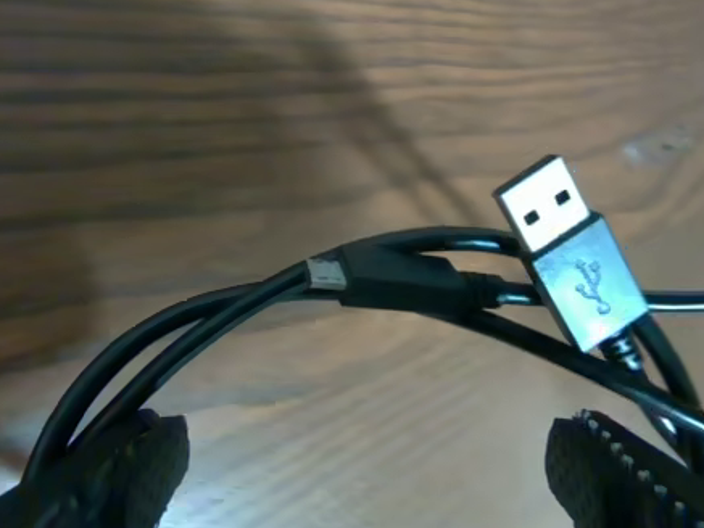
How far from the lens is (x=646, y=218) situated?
0.889 ft

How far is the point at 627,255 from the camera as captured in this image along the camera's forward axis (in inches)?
10.16

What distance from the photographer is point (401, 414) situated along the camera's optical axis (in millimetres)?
171

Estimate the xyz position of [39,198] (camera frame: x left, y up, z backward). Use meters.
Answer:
(0.065, 0.014, -0.111)

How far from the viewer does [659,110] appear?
0.917 feet

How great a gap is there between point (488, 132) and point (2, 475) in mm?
176

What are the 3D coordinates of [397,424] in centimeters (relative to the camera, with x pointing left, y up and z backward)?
(-1.5, -5.2, -16.9)

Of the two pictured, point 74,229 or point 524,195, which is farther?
point 74,229

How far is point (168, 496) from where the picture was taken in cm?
10.2

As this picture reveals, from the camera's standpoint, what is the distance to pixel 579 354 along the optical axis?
0.090 meters

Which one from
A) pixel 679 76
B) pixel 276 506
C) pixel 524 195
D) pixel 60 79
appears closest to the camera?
pixel 524 195

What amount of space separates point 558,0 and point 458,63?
0.250 feet

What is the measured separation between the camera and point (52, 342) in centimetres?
11.3

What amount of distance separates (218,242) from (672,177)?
0.270 m

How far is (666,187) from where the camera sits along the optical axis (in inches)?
11.18

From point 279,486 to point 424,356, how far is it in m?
0.062

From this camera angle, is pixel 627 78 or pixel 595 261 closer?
pixel 595 261
